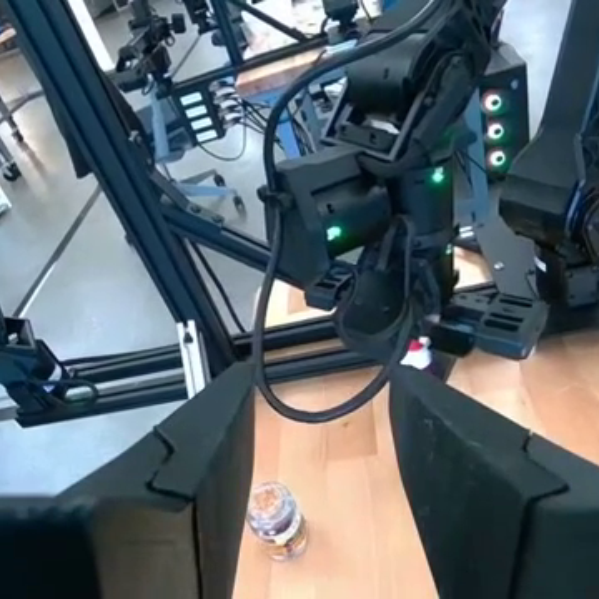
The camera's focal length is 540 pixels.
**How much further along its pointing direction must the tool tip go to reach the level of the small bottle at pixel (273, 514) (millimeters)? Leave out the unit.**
229

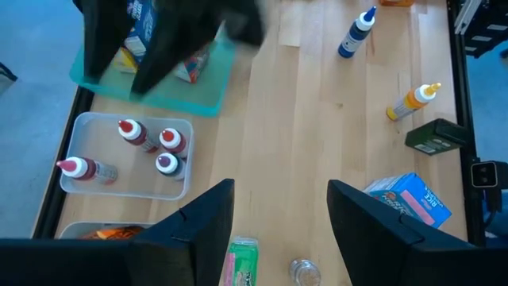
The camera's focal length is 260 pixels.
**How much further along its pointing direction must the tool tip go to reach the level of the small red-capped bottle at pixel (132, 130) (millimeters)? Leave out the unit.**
260

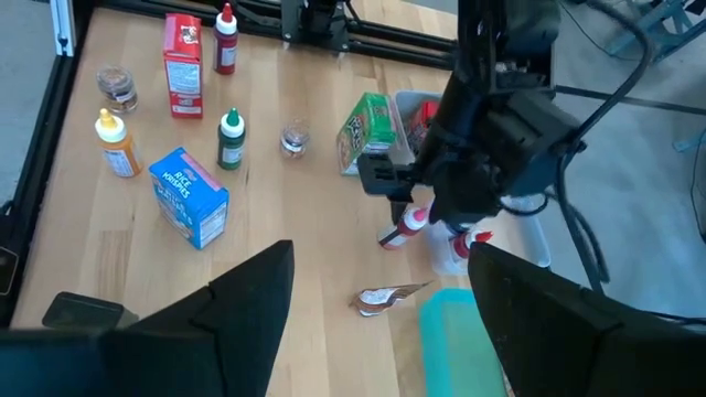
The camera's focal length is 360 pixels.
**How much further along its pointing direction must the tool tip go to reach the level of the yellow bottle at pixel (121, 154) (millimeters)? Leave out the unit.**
311

